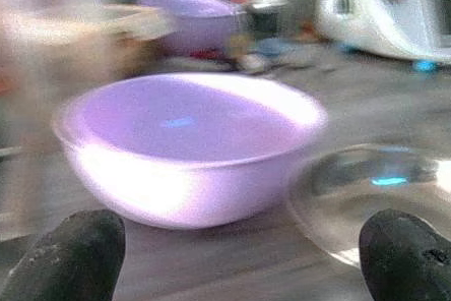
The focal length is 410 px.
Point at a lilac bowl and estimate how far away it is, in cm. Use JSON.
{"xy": [179, 151], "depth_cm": 28.8}
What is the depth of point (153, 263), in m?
0.227
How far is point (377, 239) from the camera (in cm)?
9.3
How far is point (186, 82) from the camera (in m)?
0.297
